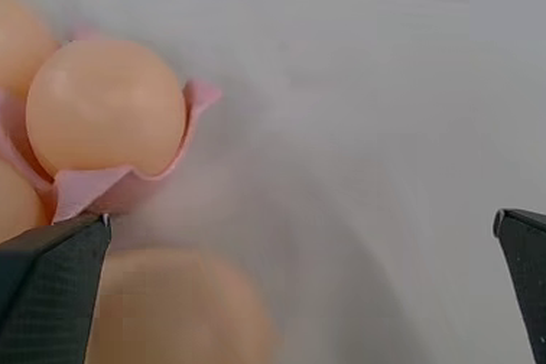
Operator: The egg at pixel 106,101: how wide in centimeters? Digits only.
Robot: 4.0
